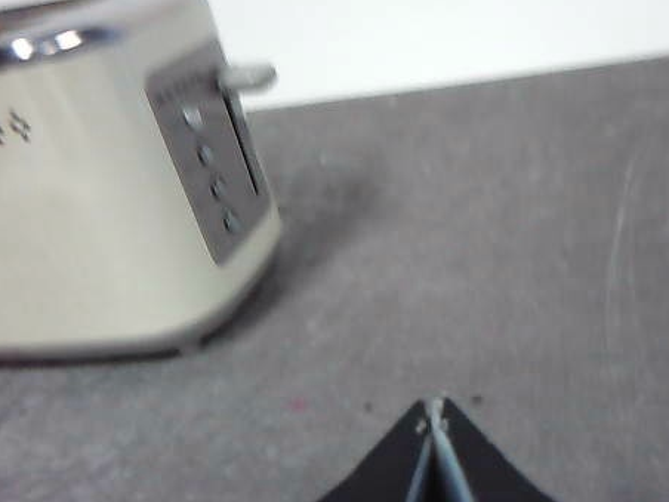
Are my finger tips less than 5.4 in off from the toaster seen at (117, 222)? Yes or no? no
